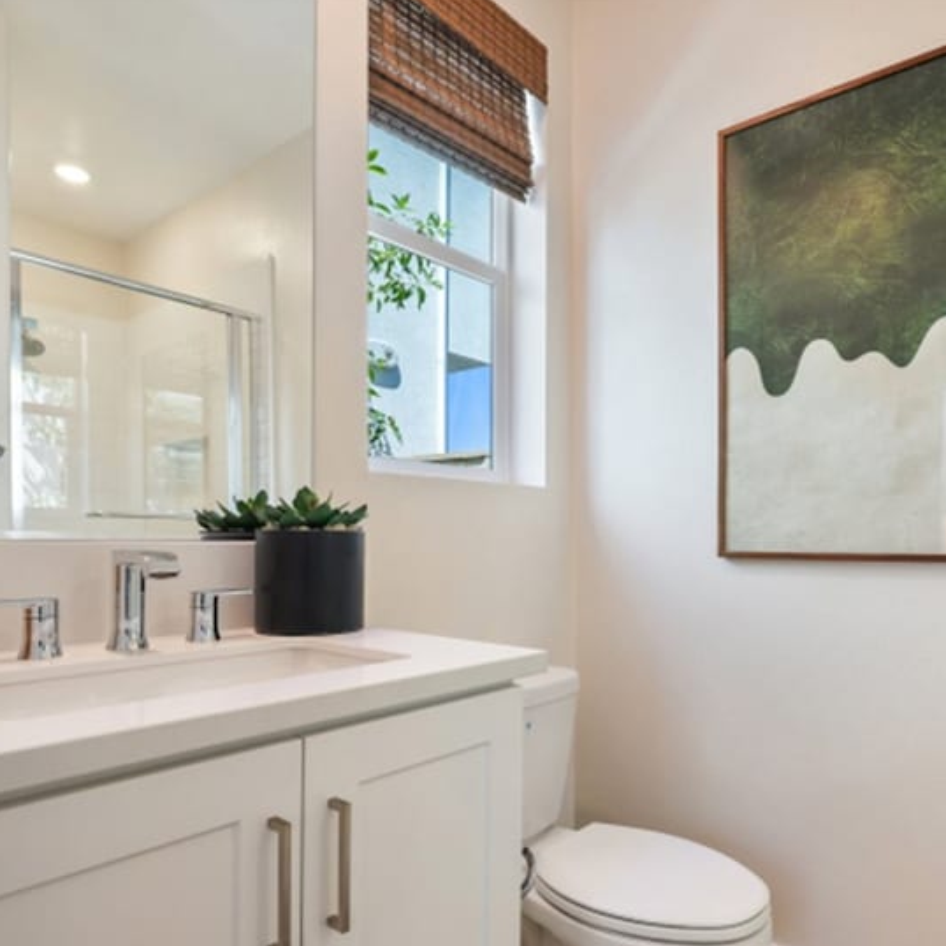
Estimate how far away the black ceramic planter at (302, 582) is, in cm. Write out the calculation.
Endpoints: (254, 582), (364, 582)
Actual span ≈ 17.7 cm
Span in the image = 364 - 254 = 110 px
Focal length ≈ 710 px
Distance = focal length · actual span / span in the image = 710 · 17.7 / 110 = 114.2 cm
